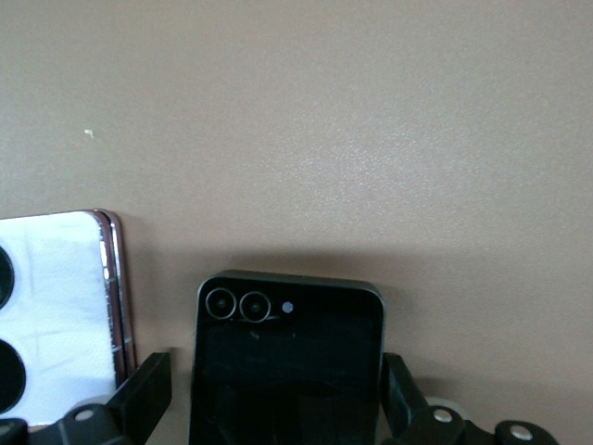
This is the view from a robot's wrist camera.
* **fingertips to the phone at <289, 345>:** 40 millimeters
